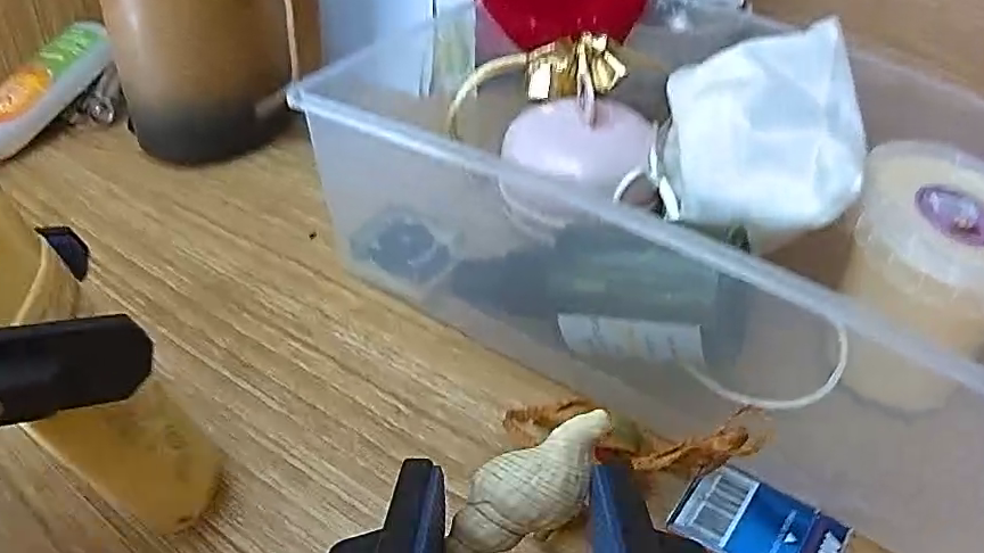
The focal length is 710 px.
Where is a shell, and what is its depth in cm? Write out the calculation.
Location: (530, 490)
Endpoints: (506, 453), (547, 533)
Size in the image = sqrt((547 - 506)**2 + (533 - 453)**2) = 90 px
True size ~ 1.6 cm
Distance = focal length * true size / size in the image = 710 * 1.6 / 90 = 12.6 cm
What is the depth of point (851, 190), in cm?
17.7
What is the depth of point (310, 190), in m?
0.29
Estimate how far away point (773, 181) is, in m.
0.20
